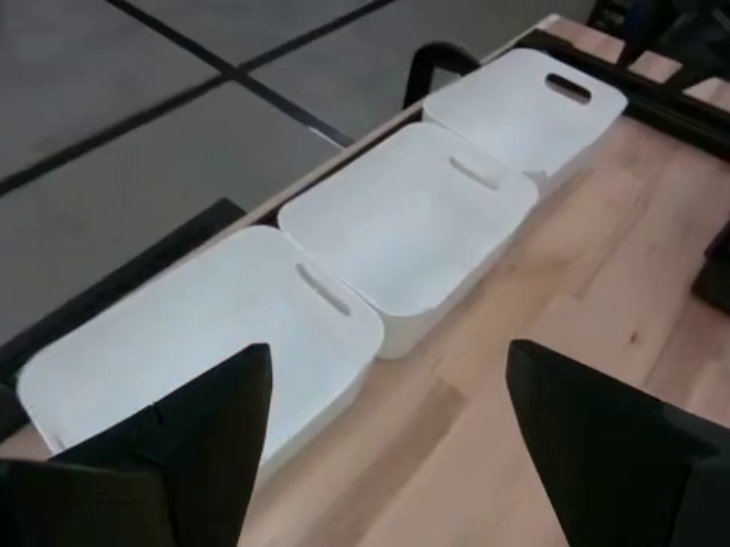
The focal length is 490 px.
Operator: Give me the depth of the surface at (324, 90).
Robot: 84.8 inches
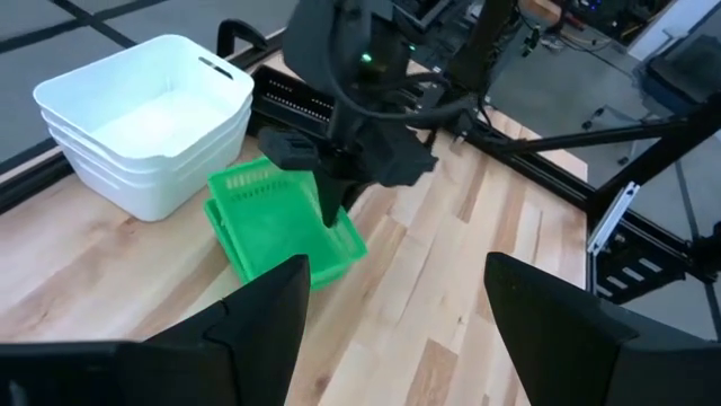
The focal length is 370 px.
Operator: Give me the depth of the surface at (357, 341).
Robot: 17.4 inches
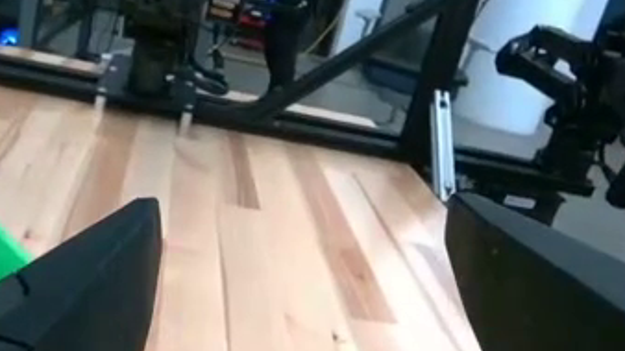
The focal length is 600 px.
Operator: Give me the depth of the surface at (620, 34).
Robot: 32.1 inches
